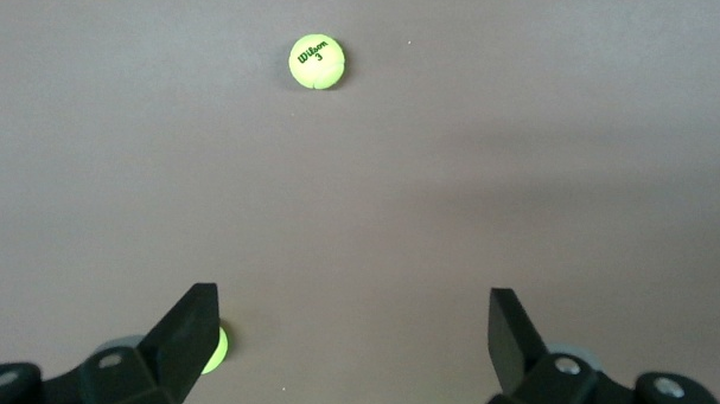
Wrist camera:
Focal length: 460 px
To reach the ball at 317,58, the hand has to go left.
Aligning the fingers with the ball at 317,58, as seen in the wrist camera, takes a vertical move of 12.6 cm up.
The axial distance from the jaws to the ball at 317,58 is 40.0 cm.
